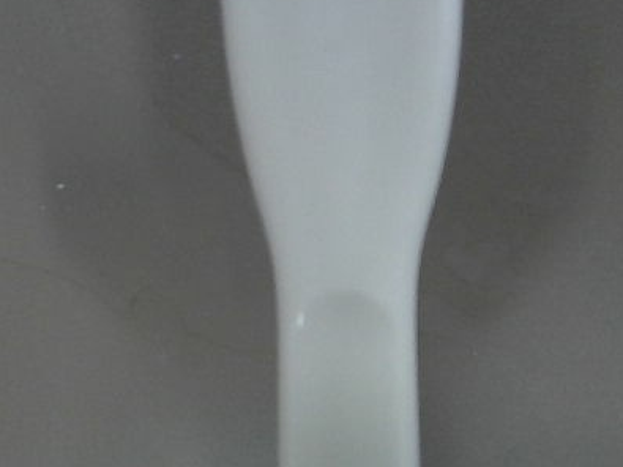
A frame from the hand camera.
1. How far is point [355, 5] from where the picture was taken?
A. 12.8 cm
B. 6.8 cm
A
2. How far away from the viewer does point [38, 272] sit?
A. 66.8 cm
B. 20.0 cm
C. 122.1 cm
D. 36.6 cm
B
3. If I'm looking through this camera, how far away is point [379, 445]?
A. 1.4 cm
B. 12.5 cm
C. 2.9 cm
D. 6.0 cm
B
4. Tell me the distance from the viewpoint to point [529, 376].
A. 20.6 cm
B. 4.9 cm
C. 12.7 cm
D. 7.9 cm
A
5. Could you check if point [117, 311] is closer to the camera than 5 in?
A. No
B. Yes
A
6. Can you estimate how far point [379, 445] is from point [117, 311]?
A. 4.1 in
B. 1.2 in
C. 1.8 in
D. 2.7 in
A
